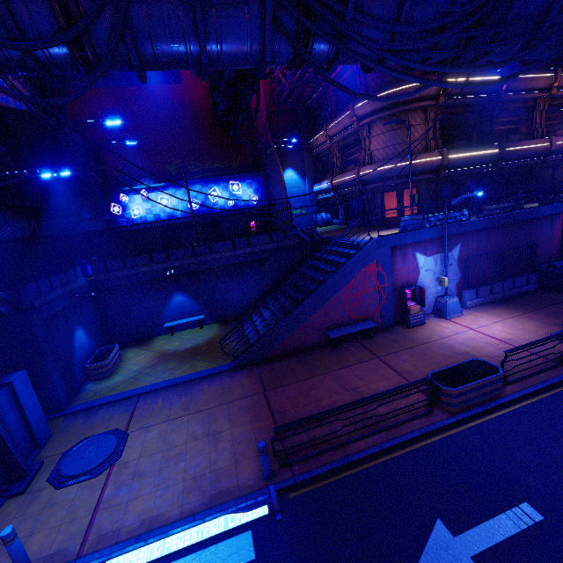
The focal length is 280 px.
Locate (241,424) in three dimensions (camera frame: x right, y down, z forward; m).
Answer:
(-1.33, 4.74, 9.33)

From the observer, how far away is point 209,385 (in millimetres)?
11820

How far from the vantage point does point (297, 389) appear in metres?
10.7

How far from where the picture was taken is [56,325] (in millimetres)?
12227

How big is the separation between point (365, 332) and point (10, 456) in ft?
44.6

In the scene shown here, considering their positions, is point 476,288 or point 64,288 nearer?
point 64,288

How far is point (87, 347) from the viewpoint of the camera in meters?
14.5

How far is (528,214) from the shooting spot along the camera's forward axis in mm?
15609

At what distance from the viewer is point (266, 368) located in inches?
492

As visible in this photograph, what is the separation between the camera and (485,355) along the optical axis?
11.0 m

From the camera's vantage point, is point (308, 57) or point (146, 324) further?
point (146, 324)

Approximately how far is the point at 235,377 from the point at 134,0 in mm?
11787

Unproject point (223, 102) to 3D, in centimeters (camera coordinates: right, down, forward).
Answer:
(-362, -1125, 1769)

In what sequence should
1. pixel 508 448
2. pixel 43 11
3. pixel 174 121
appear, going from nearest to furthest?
pixel 43 11
pixel 508 448
pixel 174 121

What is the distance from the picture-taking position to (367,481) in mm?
7012

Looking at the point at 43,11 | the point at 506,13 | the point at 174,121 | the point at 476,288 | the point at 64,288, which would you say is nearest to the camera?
the point at 43,11

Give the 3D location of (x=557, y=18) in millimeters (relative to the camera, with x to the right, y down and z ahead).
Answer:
(8266, -7897, 8438)

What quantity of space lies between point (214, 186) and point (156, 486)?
20.5 m

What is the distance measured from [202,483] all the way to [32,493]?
4.99 meters

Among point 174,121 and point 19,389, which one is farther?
point 174,121

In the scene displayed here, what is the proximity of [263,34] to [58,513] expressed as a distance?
1290 centimetres

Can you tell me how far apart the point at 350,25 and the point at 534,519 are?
11777 mm

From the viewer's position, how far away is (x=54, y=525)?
272 inches
